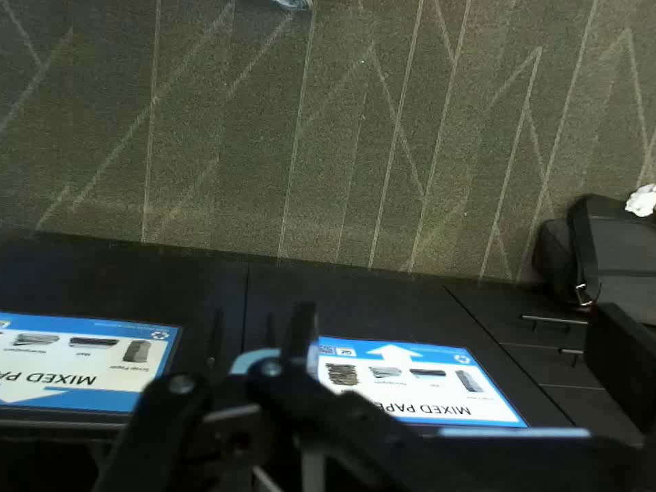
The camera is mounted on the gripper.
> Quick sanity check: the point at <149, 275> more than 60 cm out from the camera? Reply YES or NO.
YES
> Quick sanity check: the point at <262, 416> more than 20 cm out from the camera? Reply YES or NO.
NO
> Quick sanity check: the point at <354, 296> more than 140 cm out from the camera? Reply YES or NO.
NO
